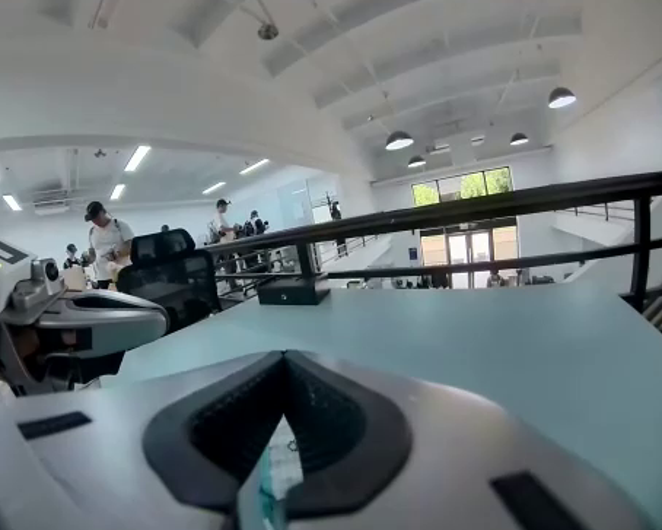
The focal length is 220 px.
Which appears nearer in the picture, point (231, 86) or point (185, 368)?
point (185, 368)

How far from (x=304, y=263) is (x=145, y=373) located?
84.0cm

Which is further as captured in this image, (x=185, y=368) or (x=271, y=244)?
(x=271, y=244)

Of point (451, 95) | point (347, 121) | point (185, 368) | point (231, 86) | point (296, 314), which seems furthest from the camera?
point (347, 121)

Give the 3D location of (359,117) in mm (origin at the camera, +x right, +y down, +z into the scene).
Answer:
(854, -3674, 4958)

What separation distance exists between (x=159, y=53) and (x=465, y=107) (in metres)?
6.38

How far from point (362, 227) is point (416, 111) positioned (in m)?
5.78

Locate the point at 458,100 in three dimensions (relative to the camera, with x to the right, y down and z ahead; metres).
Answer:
(3.308, -3.836, 4.358)

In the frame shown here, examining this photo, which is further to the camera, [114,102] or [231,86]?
[231,86]

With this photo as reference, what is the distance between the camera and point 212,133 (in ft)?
7.51

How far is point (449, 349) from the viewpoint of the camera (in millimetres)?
427

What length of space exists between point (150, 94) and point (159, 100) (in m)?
0.12

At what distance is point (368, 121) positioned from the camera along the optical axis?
16.422ft

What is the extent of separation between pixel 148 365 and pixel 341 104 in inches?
222.78

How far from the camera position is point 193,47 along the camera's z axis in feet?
5.75

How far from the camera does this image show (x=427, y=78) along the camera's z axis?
3696mm

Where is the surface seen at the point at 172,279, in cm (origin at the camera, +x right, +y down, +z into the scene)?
(-88.5, 10.2, 105.2)

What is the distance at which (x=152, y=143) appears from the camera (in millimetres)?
1713

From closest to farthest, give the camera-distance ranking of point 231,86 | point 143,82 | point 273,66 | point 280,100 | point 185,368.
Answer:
point 185,368 → point 143,82 → point 231,86 → point 273,66 → point 280,100

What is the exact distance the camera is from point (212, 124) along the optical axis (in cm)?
227.8

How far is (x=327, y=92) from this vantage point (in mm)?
4069

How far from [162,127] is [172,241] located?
177.4 cm

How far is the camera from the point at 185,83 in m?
1.86
